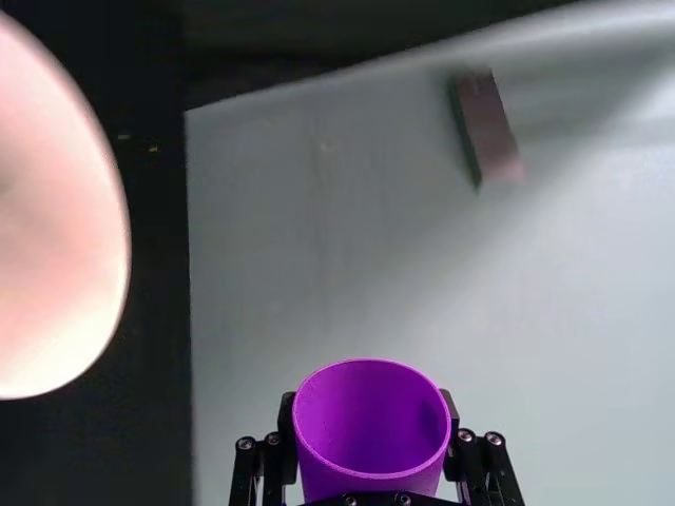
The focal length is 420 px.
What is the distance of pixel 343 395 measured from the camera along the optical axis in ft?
0.538

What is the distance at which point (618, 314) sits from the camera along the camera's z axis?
0.744 metres

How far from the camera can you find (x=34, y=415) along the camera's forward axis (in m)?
0.249

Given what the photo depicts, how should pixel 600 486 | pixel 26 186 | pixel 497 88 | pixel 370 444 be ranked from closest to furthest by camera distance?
pixel 370 444
pixel 26 186
pixel 600 486
pixel 497 88

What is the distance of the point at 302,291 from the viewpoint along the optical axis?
78.7cm

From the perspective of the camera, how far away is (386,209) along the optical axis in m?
0.830

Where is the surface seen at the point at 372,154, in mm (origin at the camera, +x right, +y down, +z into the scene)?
(75, -208, 870)

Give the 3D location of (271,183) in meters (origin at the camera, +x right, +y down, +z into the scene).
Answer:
(-0.135, -0.144, 0.860)

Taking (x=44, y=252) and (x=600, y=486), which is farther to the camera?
(x=600, y=486)

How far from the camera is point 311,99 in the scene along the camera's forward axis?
0.919 m

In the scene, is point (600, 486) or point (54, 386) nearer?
point (54, 386)

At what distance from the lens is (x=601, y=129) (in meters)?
0.859

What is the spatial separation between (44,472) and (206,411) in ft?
1.676

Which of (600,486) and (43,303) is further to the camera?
(600,486)

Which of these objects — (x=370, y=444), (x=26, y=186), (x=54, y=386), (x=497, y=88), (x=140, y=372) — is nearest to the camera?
(x=54, y=386)

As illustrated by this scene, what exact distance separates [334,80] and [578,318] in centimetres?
69.8

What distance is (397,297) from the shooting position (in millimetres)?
774

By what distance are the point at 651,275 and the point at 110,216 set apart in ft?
2.922

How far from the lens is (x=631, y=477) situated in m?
0.667

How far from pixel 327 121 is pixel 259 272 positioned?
14.19 inches

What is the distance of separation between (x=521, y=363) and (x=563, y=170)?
15.80 inches

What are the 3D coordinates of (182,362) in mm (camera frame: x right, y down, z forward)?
(-161, 114, 434)

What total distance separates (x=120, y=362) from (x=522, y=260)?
69.6 centimetres
